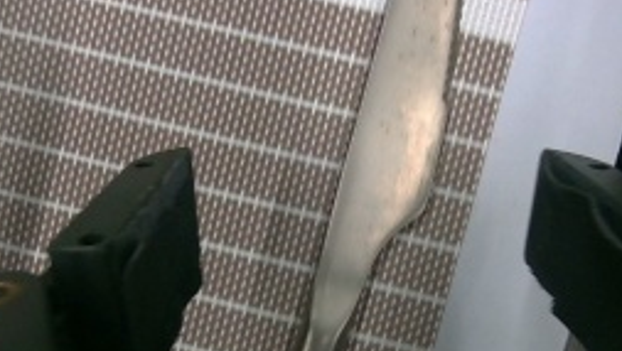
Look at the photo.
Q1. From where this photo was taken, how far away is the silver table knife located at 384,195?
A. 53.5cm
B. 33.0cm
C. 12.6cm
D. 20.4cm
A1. C

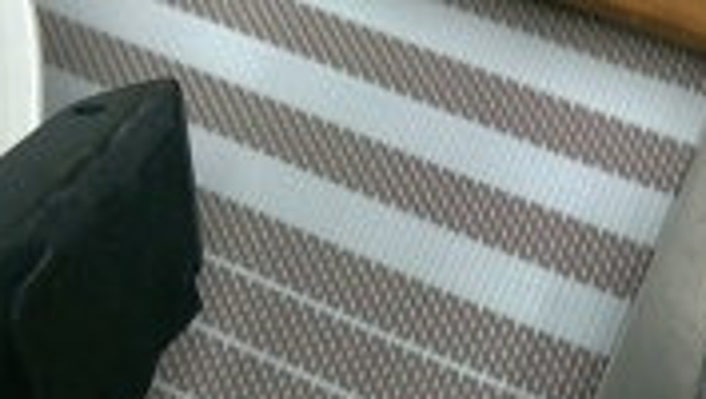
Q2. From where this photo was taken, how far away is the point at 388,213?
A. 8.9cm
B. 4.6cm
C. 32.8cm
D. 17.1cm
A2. D

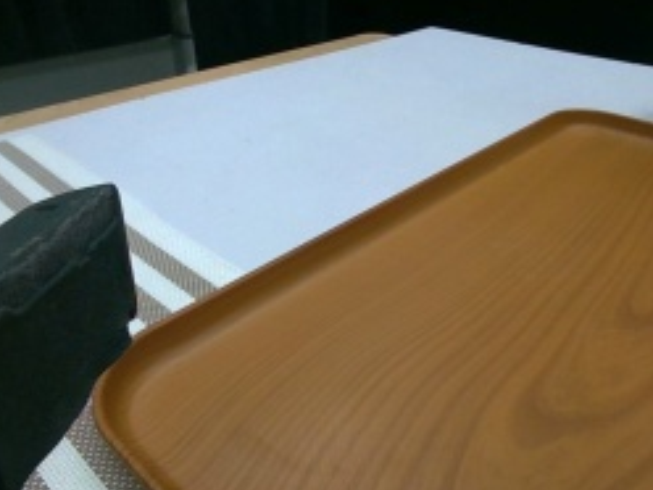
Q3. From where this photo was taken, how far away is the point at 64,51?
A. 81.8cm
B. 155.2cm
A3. B

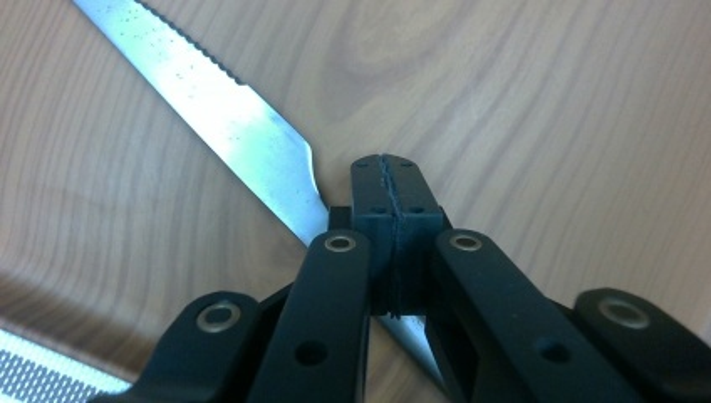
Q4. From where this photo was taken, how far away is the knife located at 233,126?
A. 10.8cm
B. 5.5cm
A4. A

